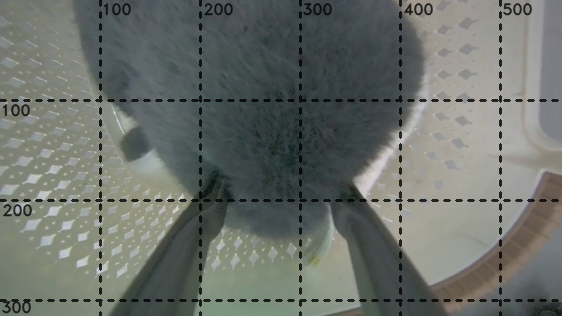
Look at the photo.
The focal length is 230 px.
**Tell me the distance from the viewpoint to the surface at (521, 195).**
9.6cm

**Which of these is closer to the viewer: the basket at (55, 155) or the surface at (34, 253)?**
the surface at (34, 253)

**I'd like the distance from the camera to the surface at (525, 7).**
8.6cm

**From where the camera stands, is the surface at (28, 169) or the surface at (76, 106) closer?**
the surface at (28, 169)

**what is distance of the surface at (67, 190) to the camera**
16.4cm

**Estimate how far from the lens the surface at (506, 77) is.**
10.1cm

